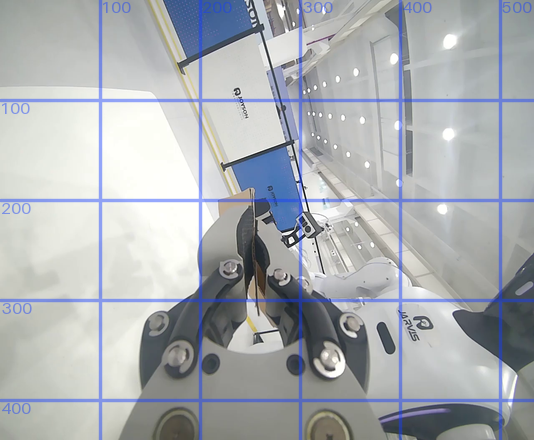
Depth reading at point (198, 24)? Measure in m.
2.35m.
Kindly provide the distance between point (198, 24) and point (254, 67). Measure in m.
0.86m.
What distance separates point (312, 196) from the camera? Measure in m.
6.98m.
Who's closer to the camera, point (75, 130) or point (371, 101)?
Point (75, 130).
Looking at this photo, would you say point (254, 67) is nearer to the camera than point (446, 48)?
Yes.
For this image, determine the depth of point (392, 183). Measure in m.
5.39m.
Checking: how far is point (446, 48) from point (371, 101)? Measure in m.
2.05m.
